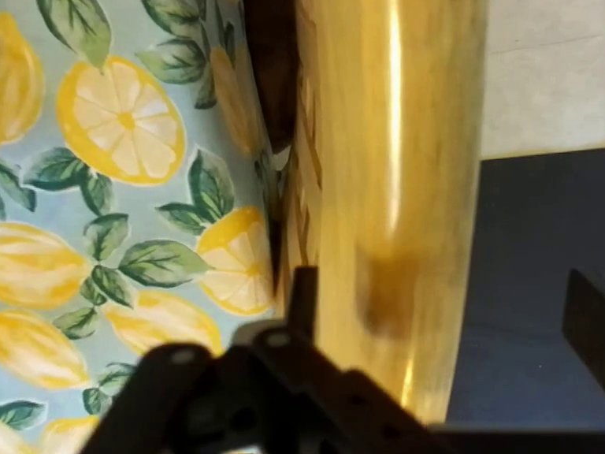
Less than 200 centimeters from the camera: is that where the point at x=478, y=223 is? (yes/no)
yes
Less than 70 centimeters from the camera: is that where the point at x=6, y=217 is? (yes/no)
yes
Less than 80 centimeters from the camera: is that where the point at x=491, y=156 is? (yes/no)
no
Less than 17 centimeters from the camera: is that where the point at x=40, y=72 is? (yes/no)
no
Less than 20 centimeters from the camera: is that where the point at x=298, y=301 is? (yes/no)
yes
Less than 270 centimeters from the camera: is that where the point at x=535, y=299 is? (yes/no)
yes
